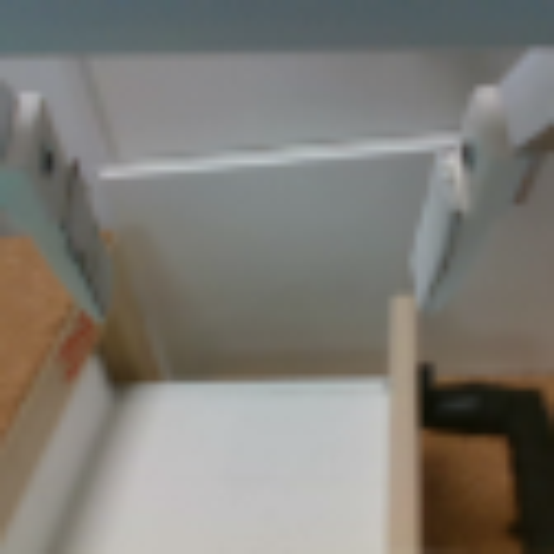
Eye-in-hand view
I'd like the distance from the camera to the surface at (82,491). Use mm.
474
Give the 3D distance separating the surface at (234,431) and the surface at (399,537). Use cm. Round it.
17
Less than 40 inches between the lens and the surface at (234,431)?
Yep
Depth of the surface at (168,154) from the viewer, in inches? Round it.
22
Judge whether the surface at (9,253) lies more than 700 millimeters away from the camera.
Nope
